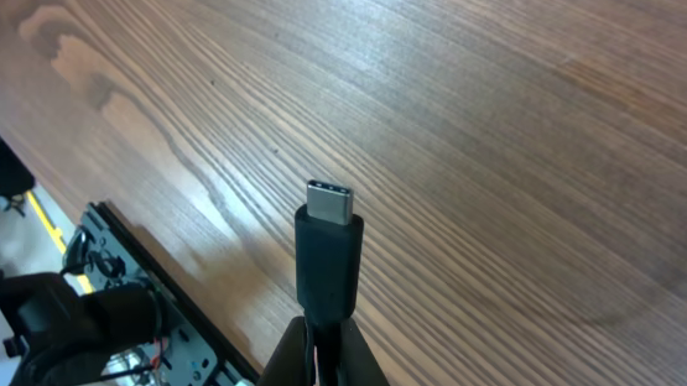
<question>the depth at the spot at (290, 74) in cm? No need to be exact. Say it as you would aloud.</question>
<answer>thirty-six centimetres</answer>
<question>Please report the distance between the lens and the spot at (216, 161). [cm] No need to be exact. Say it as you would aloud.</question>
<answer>thirty-nine centimetres</answer>
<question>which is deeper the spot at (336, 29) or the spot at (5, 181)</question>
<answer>the spot at (5, 181)</answer>
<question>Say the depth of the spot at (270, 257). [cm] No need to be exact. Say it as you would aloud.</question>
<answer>thirty-seven centimetres</answer>
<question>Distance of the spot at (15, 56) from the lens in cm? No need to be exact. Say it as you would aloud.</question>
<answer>fifty-four centimetres</answer>
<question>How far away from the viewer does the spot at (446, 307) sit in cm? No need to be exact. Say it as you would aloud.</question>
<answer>thirty-one centimetres</answer>
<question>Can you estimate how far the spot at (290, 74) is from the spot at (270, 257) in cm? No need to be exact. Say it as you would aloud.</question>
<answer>seventeen centimetres</answer>
